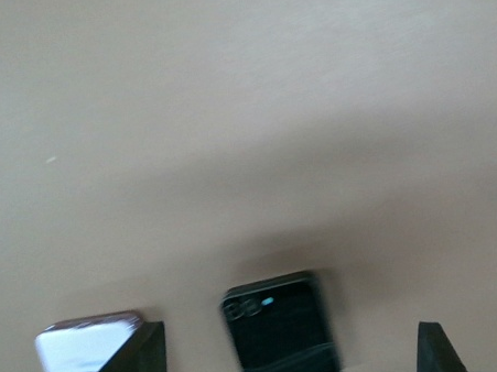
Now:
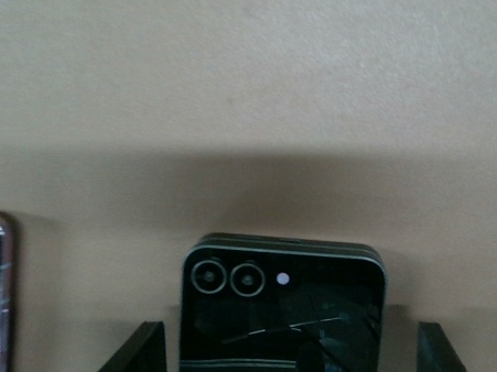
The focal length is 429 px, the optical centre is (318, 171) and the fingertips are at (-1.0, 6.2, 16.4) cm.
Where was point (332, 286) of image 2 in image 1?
[292, 297]
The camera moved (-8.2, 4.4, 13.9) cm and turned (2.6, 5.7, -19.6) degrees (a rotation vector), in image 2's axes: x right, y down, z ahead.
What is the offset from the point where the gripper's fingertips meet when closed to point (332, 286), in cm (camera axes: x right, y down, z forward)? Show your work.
In image 1: (292, 297)
Lens distortion: small
With the camera's turn undone = (292, 297) rotated by (-2.6, -5.7, 19.6) degrees = (203, 296)
Shift in x = 203 - 332 = -129 px
Pixels from centre = 203 - 318 = -115 px
Depth = (focal length * move right - pixels from centre * move ahead) / shift = (429 * (-8.2) - (-115) * 13.9) / (-129) = (-3517.8 - (-1598.5)) / (-129) = -1919.3 / (-129) = 14.9 cm
Right of the camera = (x - centre x) * depth / focal length = (332 - 318) * 14.9 / 429 = 0.5 cm
Down from the camera = (y - centre y) * depth / focal length = (286 - 171) * 14.9 / 429 = 4.0 cm
Offset = (right, down, depth) - fingertips = (0.5, 4.0, 14.9) - (-1.0, 6.2, 16.4) = (1.5, -2.2, -1.5) cm
Would closing now pinch that exact spot? no
